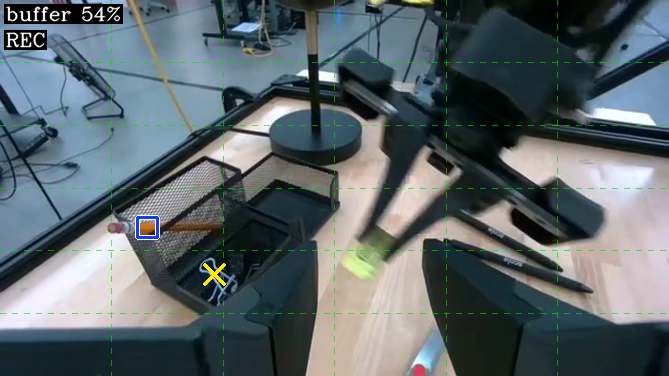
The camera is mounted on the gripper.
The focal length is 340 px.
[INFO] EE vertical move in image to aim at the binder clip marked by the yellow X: down
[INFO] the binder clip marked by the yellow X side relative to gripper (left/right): left
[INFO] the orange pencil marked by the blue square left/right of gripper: left
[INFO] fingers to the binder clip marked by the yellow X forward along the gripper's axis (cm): 18
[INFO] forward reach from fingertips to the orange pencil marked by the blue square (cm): 14
